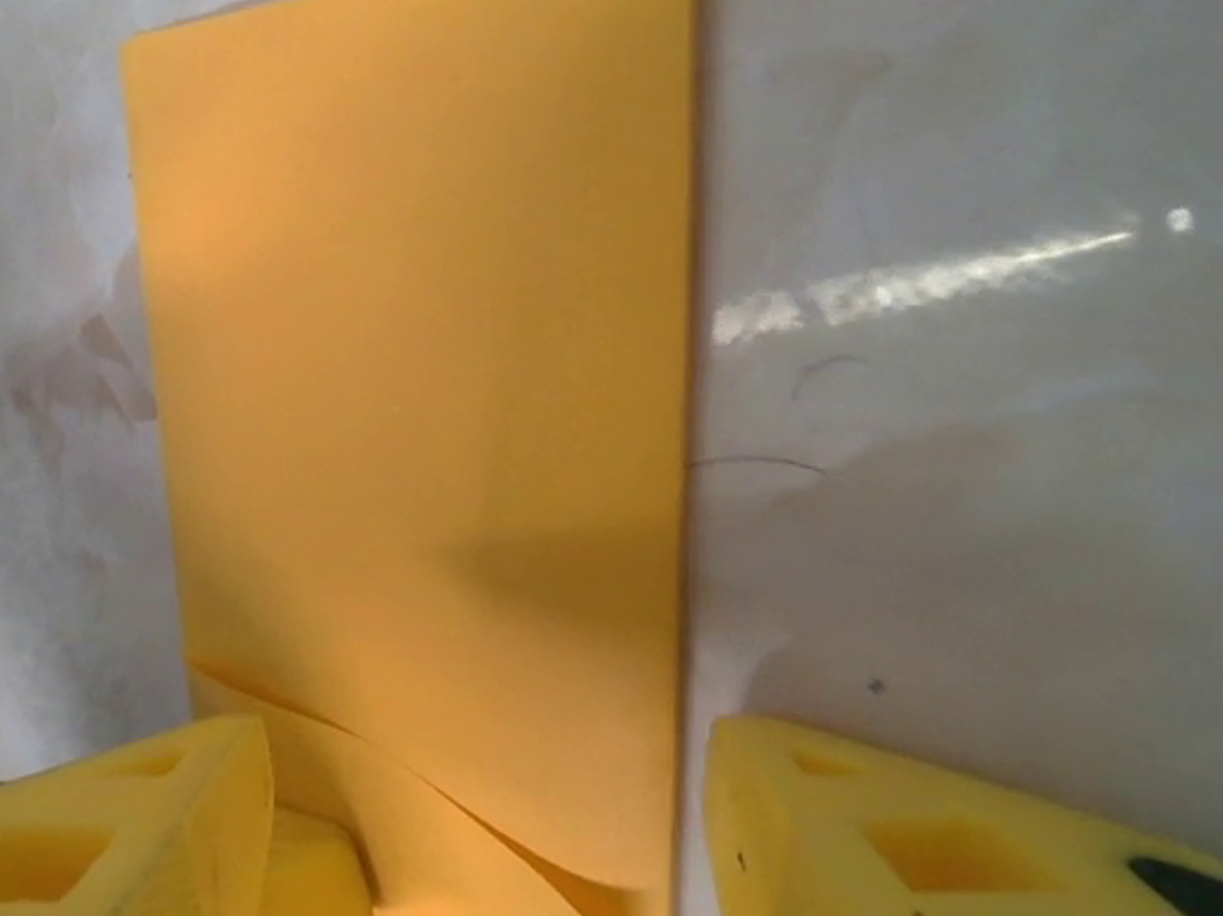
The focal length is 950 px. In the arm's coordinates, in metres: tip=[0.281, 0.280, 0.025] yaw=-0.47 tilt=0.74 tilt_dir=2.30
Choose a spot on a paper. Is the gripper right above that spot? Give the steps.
Paper: at (416, 176)
Going straight down, the gripper lands at: (580, 698)
Offset right in the picture ≈ -0.021 m
Offset up in the picture ≈ 0.057 m
Picture right, in the arm's axes = (cos(yaw), sin(yaw)) = (cos(-0.47), sin(-0.47)) = (0.892, -0.453)
Picture up, in the arm's axes = (-sin(yaw), cos(yaw)) = (0.453, 0.892)
Move = offset right × picture right + offset up × picture up = -0.021 × (0.892, -0.453) + 0.057 × (0.453, 0.892) = (0.007, 0.060) m
Target = tip + move = (0.281, 0.280) + (0.007, 0.060) = (0.288, 0.340) m
Distance to move = √(0.007² + 0.060²) = 0.060 m
Lined up (within 0.02 m)? 0.060 ≥ 0.02, so no
